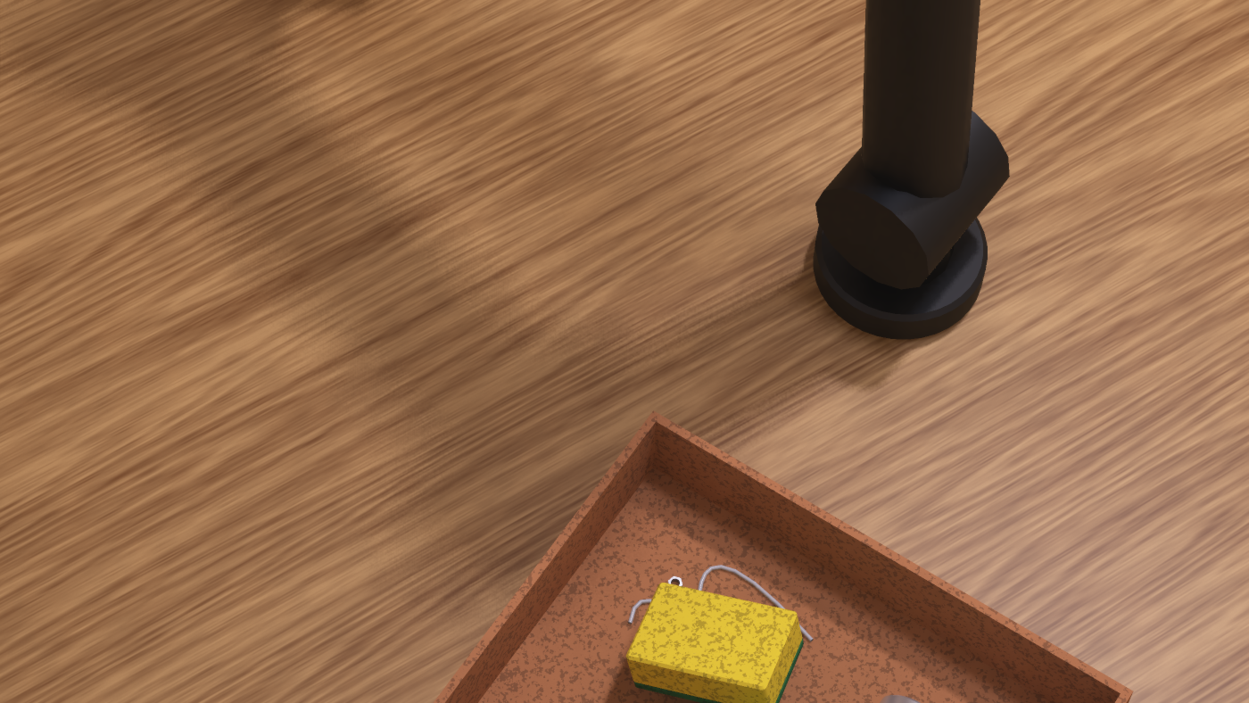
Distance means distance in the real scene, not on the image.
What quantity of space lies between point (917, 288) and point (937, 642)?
0.936ft

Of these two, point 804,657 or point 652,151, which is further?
point 652,151

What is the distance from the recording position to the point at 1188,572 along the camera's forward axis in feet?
7.021

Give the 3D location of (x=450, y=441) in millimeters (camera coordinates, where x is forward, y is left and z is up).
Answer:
(2184, 132, -68)

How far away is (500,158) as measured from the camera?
2314 mm

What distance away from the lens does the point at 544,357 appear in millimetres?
2222

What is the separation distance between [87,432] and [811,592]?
0.560 meters

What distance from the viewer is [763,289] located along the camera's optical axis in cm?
225.7

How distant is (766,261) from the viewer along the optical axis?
2.270 m

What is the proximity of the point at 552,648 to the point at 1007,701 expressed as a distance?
332mm

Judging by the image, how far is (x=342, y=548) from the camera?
2.137 metres

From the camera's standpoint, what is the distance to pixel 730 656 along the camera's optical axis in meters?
2.009

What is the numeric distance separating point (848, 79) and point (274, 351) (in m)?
0.524

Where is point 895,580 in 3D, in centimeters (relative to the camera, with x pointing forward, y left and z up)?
(207.9, -19.5, -16.5)

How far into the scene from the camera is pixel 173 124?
232.5cm

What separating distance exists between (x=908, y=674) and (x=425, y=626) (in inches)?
13.91

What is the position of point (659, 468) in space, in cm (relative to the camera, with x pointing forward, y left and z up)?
(216.7, -2.7, -8.8)

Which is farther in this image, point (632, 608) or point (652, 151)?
point (652, 151)

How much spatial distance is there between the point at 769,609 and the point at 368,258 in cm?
46.1

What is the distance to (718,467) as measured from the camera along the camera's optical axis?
2.107 meters
